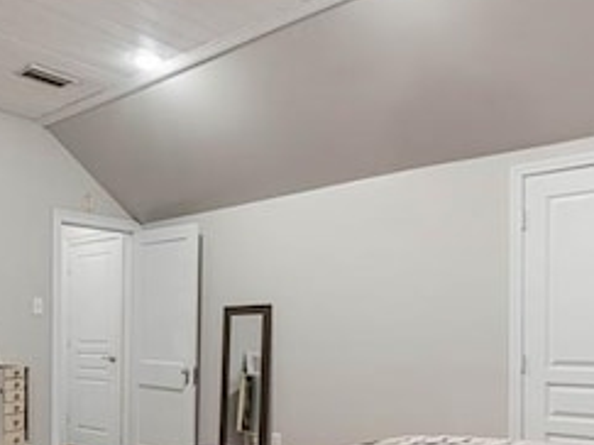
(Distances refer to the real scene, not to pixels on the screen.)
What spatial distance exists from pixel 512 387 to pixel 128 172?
2963 mm

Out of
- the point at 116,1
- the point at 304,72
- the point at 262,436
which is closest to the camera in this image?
the point at 116,1

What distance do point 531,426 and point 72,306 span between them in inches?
168

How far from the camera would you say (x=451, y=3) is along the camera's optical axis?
134 inches

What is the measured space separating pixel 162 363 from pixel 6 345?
1302mm

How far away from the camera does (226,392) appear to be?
4.95m

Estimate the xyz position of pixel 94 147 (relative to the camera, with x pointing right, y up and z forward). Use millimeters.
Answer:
(-1465, 524, 5014)

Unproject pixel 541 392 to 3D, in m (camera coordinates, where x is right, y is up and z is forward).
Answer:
(1.21, -0.88, 3.75)

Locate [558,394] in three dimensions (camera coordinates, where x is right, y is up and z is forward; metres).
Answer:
(1.28, -0.88, 3.72)

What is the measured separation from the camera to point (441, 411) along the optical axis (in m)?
4.03

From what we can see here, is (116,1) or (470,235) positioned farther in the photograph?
(470,235)

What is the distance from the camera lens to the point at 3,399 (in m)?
4.05

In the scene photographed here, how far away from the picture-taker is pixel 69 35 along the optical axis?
3.69m

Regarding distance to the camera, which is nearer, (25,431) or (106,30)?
(106,30)

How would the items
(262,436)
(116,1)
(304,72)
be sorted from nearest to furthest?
(116,1), (304,72), (262,436)

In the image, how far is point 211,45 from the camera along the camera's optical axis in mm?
3912

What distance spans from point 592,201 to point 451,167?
76 cm

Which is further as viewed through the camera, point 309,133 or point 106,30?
point 309,133

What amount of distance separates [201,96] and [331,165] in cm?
89

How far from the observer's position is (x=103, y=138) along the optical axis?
16.1 ft

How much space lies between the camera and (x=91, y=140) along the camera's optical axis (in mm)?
4956

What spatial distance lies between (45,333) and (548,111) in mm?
3310

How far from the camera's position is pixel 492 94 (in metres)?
3.79
